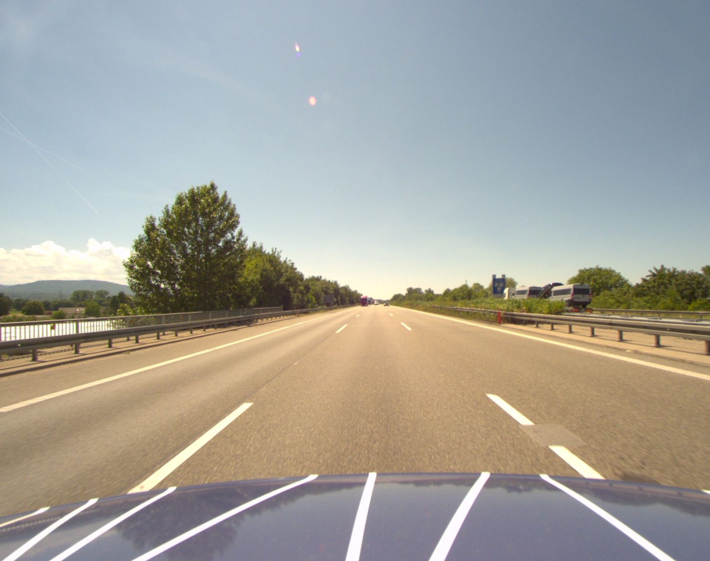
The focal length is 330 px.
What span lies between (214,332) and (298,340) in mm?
7089

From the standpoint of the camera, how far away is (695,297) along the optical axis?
3241 cm

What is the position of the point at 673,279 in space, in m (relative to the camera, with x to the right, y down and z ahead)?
(35.65, -0.12, 35.62)

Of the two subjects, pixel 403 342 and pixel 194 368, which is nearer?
pixel 194 368

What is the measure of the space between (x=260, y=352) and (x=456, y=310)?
21.7m

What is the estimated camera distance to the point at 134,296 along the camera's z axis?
23.3 m

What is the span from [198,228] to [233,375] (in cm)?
2164

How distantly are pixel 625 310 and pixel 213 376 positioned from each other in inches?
1620

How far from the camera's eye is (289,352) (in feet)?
37.0

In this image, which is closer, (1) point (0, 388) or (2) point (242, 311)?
(1) point (0, 388)

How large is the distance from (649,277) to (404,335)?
39551 millimetres

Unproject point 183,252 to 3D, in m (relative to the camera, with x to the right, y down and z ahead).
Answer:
(-11.65, -1.81, 23.72)

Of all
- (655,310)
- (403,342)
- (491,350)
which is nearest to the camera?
(491,350)

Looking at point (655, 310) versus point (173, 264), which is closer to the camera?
point (173, 264)

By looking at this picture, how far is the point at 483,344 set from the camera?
37.4 ft

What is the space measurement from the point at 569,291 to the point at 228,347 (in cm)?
3572

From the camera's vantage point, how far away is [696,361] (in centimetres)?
682

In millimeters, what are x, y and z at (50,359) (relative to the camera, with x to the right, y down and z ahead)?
(-9367, 2463, 10663)

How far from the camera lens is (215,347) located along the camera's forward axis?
13.5 metres

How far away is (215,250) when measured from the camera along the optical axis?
25.3 m

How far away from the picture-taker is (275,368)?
8548 mm

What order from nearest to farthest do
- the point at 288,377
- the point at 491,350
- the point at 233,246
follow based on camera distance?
1. the point at 288,377
2. the point at 491,350
3. the point at 233,246

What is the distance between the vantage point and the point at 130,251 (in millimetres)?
25106
